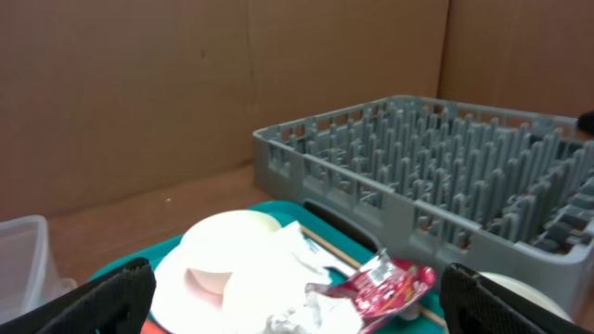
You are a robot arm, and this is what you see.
- distance left right from fingers to the red shiny snack wrapper @ x=391, y=283 (inches)? A rough figure will do. Answer in a sentence.
- Measured left/right from the fingertips, the red shiny snack wrapper @ x=391, y=283 sits 4 in right.
- How much does the wrist need to advance for the fingertips to be even with the red shiny snack wrapper @ x=391, y=283 (inches)? A rough figure will do. Answer in a sentence.
- The fingertips would draw level with the red shiny snack wrapper @ x=391, y=283 after a forward move of 6 in.
- Up or down relative to the camera picture to get the arm pointing at the red shiny snack wrapper @ x=391, y=283? Answer in a sentence.
- In my own camera frame, to point at the red shiny snack wrapper @ x=391, y=283 I have to go down.
- The white bowl @ x=221, y=239 on the left side of the tool? Yes or no?
- Yes
- How far is the white bowl @ x=221, y=239 beyond where the jaws currently end, along the gripper axis (inches)? A rough figure will do. Answer in a sentence.
- Ignoring sideways offset, the white bowl @ x=221, y=239 is ahead of the fingertips along the tool axis by 8 in.
